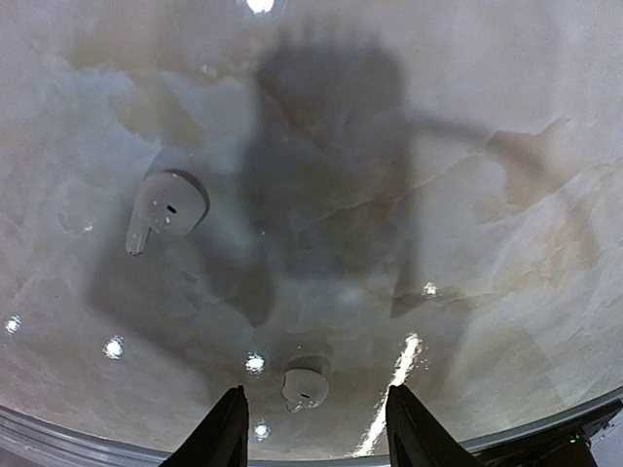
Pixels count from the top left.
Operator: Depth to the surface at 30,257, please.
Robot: The surface at 30,257 sits about 9 centimetres away.
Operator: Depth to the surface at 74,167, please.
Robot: The surface at 74,167 sits about 8 centimetres away.
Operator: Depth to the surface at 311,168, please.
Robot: The surface at 311,168 sits about 9 centimetres away.
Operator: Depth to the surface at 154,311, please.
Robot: The surface at 154,311 sits about 11 centimetres away.
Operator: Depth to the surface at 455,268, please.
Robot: The surface at 455,268 sits about 10 centimetres away.
